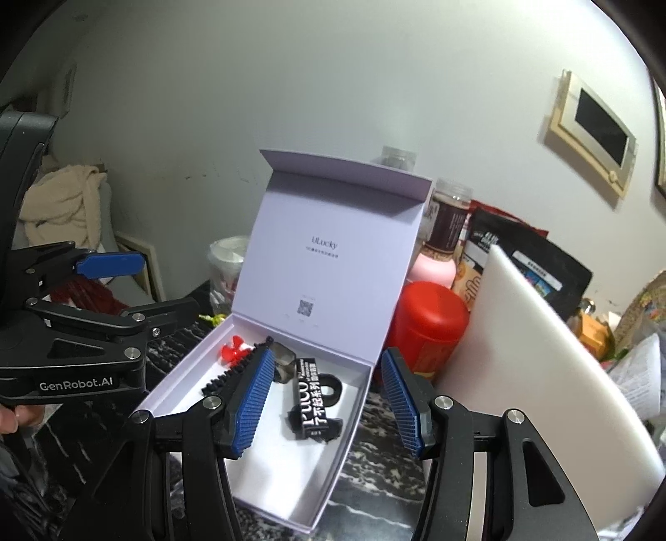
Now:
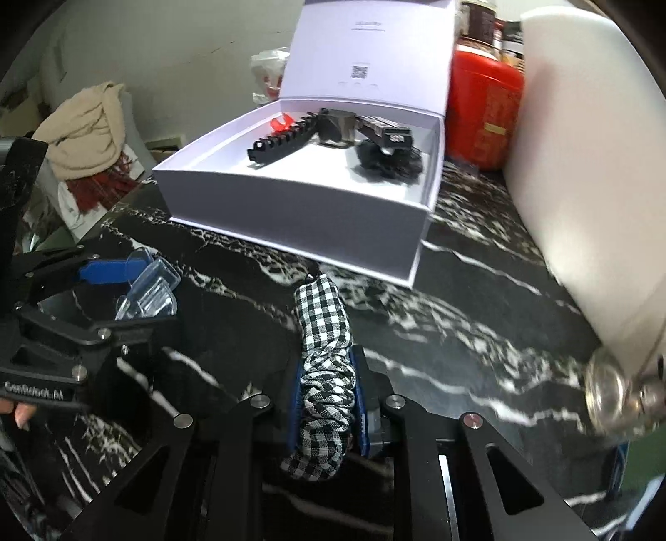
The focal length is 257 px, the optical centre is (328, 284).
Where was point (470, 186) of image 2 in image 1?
[385, 427]
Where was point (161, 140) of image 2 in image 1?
[133, 243]
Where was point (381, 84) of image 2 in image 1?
[323, 326]
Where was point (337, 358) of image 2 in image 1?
out of view
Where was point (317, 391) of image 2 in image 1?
out of view
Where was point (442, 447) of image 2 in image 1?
on the gripper
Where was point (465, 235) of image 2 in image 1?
[361, 490]
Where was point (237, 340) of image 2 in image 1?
out of view
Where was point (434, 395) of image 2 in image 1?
out of view
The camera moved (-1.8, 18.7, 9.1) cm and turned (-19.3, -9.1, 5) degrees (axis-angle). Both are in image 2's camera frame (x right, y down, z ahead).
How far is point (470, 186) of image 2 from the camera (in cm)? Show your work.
Match in image 1: (385, 427)
Lens distortion: too large to triangulate
Estimated depth ≈ 24.2 cm
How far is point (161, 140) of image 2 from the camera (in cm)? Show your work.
Match in image 1: (133, 243)
Lens distortion: too large to triangulate
Estimated depth ≈ 74.7 cm
